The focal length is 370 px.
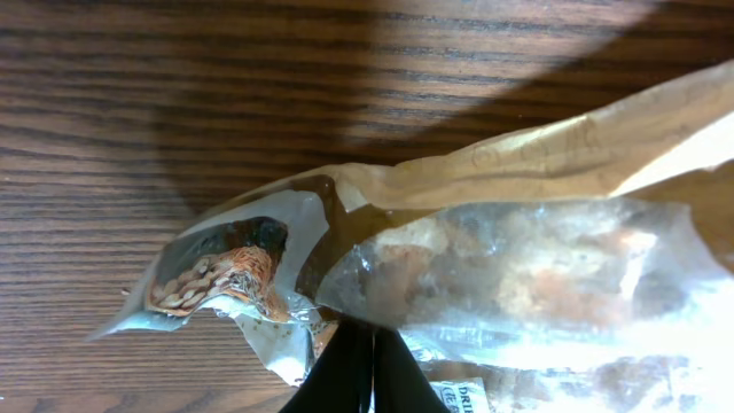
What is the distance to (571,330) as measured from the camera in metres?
0.09

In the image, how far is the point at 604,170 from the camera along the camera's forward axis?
79 millimetres

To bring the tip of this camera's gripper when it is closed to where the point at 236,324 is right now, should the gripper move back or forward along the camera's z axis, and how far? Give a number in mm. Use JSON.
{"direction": "forward", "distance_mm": 24}

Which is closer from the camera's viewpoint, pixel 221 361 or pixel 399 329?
pixel 399 329

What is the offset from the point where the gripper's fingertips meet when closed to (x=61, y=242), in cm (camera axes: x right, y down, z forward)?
(-8.0, -2.4, 0.2)

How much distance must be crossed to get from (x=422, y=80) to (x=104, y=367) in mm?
142

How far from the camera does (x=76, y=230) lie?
95 mm

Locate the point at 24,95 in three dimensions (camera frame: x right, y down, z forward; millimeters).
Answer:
(-70, -23, 75)

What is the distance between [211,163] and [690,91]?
0.10 meters

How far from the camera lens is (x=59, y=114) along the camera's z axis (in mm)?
78

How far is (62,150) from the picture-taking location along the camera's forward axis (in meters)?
0.08

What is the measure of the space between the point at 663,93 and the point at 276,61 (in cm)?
8.1

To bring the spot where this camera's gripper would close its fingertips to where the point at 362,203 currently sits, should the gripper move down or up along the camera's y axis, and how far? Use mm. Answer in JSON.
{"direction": "up", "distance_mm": 35}

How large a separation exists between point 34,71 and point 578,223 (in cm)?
11.7

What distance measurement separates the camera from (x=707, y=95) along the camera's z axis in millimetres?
76

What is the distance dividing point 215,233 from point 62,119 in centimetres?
3.9

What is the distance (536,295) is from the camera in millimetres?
91

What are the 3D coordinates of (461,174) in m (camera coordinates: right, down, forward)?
(0.021, -0.007, 0.083)

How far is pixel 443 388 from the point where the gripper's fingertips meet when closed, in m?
0.03

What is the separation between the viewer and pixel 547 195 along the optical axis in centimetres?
8.1

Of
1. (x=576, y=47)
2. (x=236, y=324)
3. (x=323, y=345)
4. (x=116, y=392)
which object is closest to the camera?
(x=576, y=47)

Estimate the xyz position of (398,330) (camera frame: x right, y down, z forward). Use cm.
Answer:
(0.7, 2.9, 8.8)

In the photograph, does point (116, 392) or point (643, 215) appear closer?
point (643, 215)

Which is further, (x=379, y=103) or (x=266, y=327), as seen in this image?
(x=266, y=327)

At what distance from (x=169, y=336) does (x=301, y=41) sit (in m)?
0.10

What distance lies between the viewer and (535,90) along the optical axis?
8.0 centimetres

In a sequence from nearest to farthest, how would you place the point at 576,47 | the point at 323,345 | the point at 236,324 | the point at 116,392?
the point at 576,47 < the point at 323,345 < the point at 236,324 < the point at 116,392
